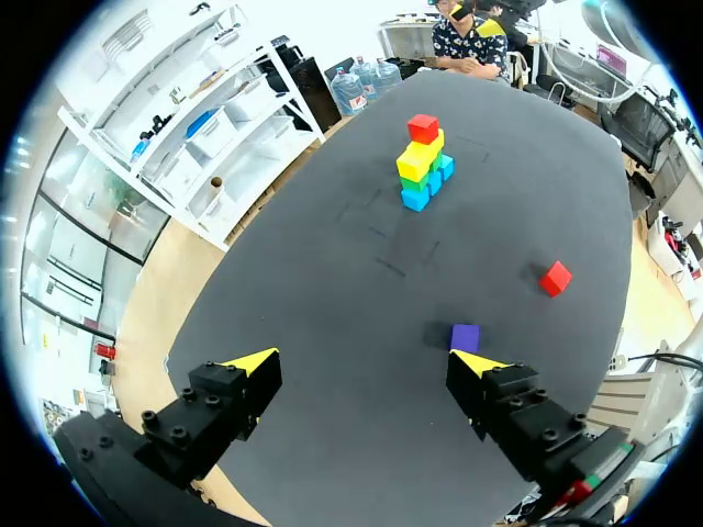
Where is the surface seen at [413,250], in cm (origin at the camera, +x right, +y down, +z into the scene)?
(7.1, -2.4, 31.4)

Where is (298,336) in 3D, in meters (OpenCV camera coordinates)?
(-0.091, 0.097, 0.312)

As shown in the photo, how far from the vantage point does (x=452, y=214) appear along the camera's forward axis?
317mm

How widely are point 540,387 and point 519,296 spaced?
4.83 inches

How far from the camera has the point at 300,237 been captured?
38.3 cm

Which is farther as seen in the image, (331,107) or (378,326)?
(331,107)

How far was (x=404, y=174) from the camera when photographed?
283 millimetres

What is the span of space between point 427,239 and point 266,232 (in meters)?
0.29

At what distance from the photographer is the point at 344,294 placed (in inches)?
12.53

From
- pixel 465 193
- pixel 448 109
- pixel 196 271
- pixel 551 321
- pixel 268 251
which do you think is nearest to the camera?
pixel 551 321

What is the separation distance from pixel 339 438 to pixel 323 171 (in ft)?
1.52

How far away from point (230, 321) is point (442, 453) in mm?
392

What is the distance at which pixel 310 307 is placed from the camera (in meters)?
0.33

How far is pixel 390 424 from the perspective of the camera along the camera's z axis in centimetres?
23.2

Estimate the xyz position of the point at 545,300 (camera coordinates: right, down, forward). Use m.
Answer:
(0.239, 0.041, 0.230)

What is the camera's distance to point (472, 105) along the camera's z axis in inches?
16.15

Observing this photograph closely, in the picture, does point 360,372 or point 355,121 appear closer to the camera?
point 360,372

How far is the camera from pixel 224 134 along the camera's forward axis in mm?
1034

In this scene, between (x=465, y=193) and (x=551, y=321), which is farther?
(x=465, y=193)

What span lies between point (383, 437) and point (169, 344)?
2.04 m

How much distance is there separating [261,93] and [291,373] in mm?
1548

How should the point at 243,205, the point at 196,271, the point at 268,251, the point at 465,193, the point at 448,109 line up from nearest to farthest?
the point at 465,193 → the point at 268,251 → the point at 448,109 → the point at 243,205 → the point at 196,271

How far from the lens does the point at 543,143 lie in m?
0.32
